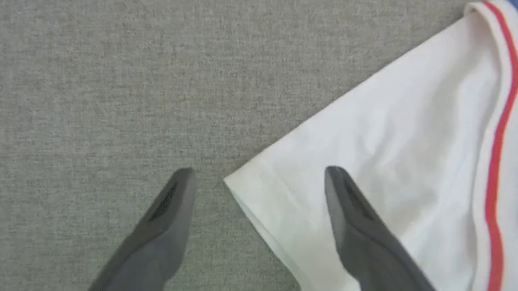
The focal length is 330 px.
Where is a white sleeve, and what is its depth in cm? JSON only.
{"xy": [399, 132], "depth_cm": 13.2}
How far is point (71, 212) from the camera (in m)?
0.130
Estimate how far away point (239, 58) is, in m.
0.135
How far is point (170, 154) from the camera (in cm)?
13.2
